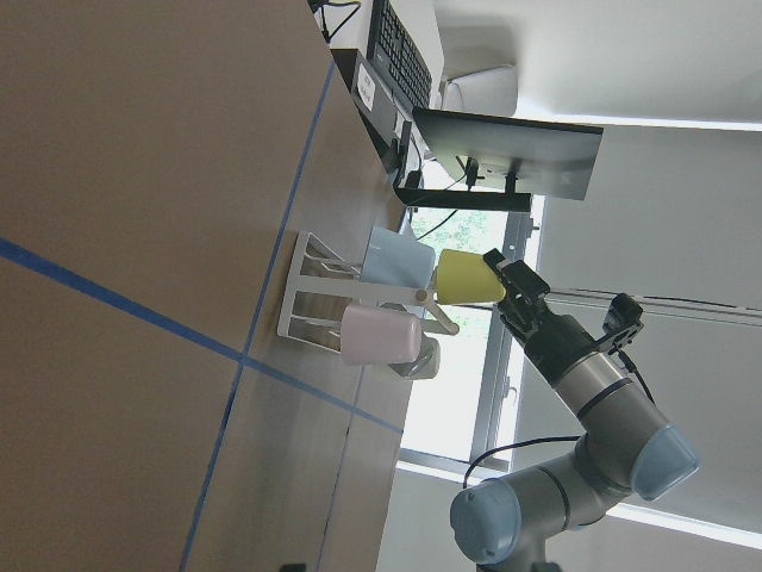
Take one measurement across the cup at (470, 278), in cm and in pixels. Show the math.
Actual size ≈ 6.6 cm
Edge pixels: (470, 253), (470, 303)
Apparent size = 303 - 253 = 50 px
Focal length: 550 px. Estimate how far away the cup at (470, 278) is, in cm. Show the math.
Depth = focal length * actual size / apparent size = 550 * 6.6 / 50 = 72.6 cm
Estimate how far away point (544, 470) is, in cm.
60.2
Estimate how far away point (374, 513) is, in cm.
115.8
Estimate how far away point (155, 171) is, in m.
0.435
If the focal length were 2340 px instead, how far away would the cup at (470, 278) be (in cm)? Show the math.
Depth = focal length * actual size / apparent size = 2340 * 6.6 / 50 = 308.9 cm
